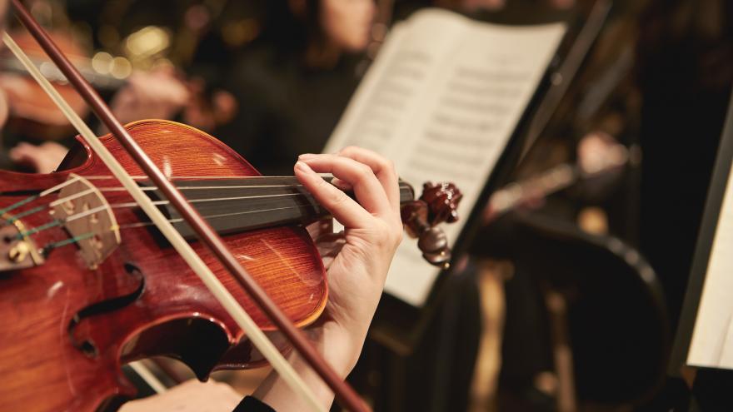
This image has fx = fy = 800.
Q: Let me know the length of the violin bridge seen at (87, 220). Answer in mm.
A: It comes to about 43 mm.
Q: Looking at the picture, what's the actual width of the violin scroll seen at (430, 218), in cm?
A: Just about 3.4 cm.
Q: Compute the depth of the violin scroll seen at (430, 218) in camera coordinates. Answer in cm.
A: Looks like 50.9 cm.
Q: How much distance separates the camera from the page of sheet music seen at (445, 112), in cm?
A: Depth: 68.2 cm.
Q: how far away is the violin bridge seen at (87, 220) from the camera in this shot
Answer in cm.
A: Depth: 37.9 cm.
